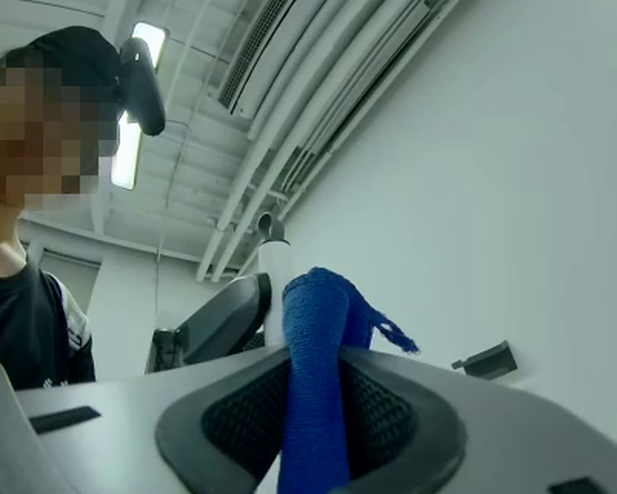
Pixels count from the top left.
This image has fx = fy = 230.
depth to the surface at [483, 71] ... 0.75 m.
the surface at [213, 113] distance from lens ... 1.54 m.
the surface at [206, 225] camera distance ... 2.47 m.
